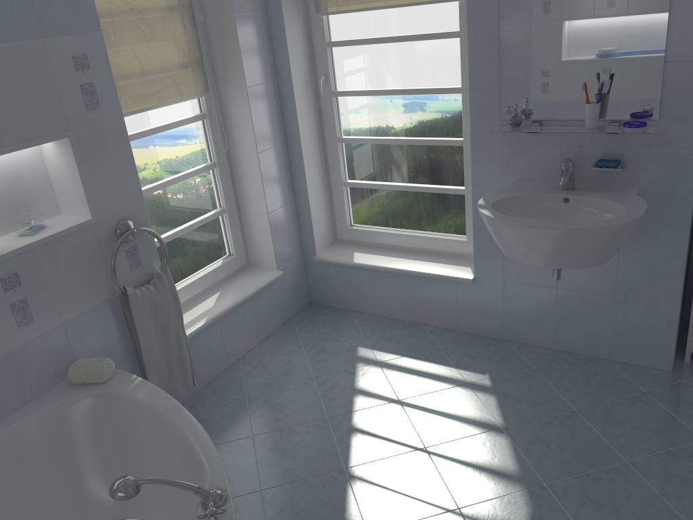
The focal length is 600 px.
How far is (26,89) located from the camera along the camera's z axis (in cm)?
206

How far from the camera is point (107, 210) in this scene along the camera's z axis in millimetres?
2391

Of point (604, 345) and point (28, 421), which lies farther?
point (604, 345)

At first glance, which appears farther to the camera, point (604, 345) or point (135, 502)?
point (604, 345)

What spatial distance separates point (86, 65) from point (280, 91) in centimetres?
115

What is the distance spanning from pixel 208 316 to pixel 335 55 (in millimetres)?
1513

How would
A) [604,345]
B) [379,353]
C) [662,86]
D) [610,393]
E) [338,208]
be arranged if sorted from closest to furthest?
1. [662,86]
2. [610,393]
3. [604,345]
4. [379,353]
5. [338,208]

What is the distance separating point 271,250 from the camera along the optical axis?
3342 mm

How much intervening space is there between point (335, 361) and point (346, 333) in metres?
0.28

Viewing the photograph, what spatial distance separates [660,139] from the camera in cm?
234

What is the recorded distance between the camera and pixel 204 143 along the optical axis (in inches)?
121

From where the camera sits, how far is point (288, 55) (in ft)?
10.1

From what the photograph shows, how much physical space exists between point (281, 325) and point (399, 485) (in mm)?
1442

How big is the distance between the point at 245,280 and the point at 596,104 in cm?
194

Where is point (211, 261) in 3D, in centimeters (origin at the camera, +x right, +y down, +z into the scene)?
(-72, 1, 321)

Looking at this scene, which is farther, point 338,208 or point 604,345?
point 338,208

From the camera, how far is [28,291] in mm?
2152

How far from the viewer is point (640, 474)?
2.16m

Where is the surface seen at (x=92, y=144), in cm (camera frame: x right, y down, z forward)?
(-97, -44, 230)

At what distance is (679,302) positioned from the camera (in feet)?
8.37

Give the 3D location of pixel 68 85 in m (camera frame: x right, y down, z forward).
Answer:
(-1.01, -0.63, 2.19)

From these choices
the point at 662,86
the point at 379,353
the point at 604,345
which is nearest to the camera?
the point at 662,86

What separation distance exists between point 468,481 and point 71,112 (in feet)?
6.55
